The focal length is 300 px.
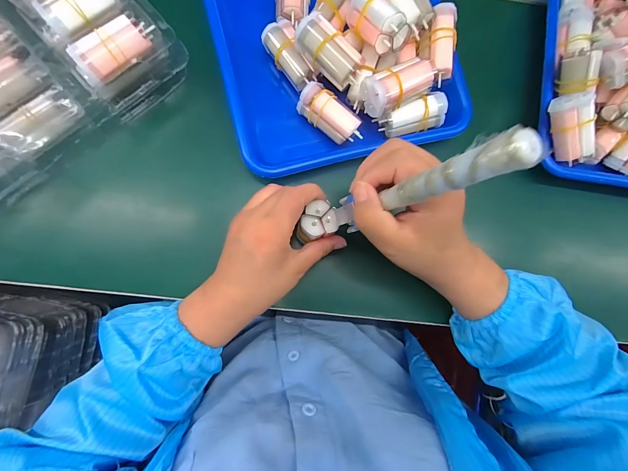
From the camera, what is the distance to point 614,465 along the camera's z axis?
204 millimetres

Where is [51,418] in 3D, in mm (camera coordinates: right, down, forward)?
(-228, 159, 261)

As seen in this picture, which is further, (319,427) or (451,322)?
(451,322)

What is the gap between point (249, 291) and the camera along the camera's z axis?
0.822ft

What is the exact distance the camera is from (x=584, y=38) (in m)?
0.327

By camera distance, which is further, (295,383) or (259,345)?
(259,345)

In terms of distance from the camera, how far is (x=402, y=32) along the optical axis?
0.270 metres

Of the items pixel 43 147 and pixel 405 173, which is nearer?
pixel 405 173

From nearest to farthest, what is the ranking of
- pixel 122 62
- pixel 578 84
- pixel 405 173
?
pixel 405 173
pixel 122 62
pixel 578 84

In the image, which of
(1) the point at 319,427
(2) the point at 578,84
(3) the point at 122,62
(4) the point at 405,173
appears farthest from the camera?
(2) the point at 578,84

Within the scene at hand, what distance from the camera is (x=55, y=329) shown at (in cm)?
43.4

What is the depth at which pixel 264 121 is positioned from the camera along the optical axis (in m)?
0.329

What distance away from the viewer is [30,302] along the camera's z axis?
486mm

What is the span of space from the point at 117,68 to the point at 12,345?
0.356m

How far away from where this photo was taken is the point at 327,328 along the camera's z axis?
15.88 inches

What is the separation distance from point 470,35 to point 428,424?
1.929 ft

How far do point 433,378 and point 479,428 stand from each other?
5.5 cm

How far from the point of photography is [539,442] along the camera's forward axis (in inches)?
10.65

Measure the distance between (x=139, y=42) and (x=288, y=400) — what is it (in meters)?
0.355

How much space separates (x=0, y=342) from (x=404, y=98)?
0.533 m

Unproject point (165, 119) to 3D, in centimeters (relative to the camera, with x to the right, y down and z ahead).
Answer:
(-17.6, -13.8, 35.6)

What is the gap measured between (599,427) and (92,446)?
0.393 m

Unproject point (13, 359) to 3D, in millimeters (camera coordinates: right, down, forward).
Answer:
(-372, 153, 371)
